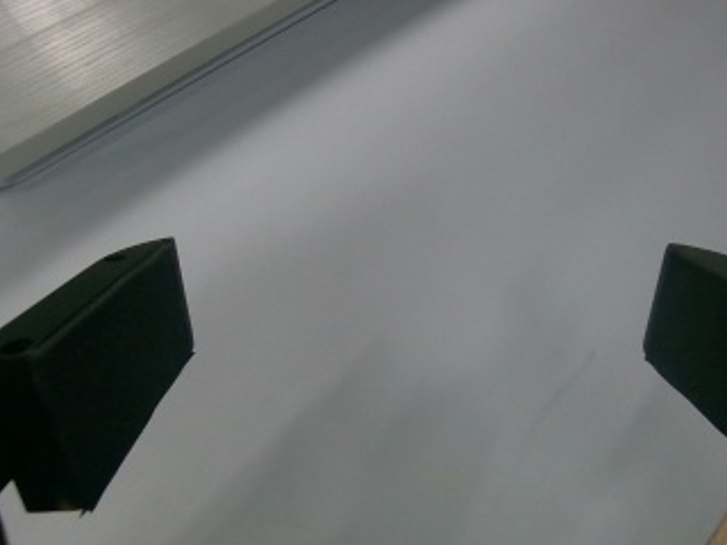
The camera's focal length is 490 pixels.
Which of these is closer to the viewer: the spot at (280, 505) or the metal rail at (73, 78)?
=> the spot at (280, 505)
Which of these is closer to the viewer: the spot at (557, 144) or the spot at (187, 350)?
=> the spot at (187, 350)
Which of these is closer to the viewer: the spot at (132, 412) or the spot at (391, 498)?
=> the spot at (132, 412)
